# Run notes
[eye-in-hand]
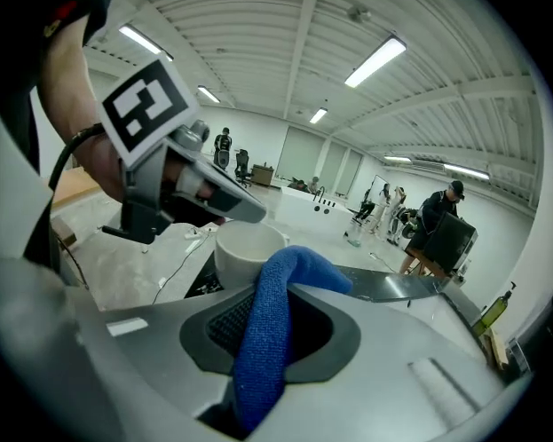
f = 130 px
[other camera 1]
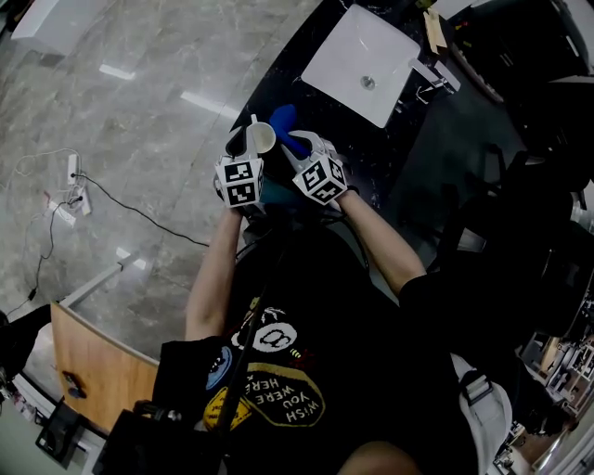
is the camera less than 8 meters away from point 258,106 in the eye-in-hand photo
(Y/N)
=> Y
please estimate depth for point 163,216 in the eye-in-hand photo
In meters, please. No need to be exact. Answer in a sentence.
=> It's 0.1 meters away.
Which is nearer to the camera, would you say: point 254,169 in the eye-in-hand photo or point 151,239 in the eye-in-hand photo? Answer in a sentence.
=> It's point 151,239 in the eye-in-hand photo.
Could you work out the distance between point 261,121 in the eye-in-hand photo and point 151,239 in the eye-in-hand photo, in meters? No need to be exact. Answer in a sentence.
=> It's about 5.5 meters.
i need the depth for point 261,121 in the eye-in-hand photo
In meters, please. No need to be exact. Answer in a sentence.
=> The depth is 4.2 meters.
